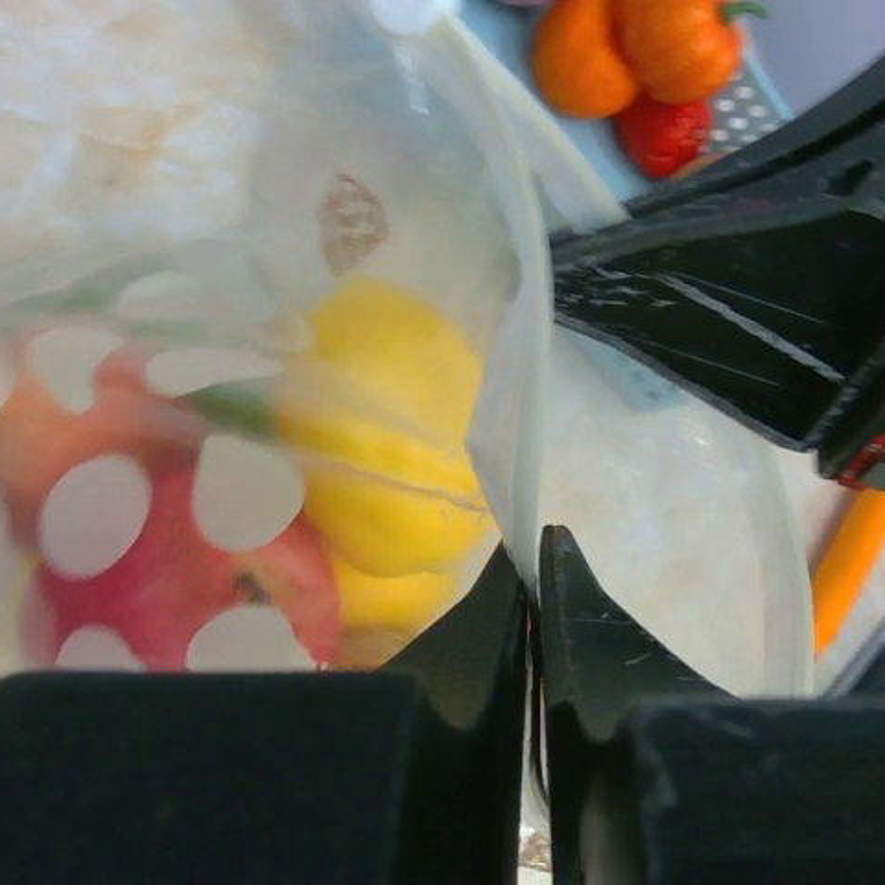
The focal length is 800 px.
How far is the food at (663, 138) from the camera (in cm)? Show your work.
Actual size ≈ 5.7 cm
Endpoints: (619, 135), (707, 141)
Size in the image = √((707 − 619)² + (141 − 135)²) = 88 px
Depth = focal length × actual size ÷ size in the image = 800 × 5.7 ÷ 88 = 51.8 cm
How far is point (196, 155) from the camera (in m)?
0.353
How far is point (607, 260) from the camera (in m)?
0.177
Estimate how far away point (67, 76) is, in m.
0.326
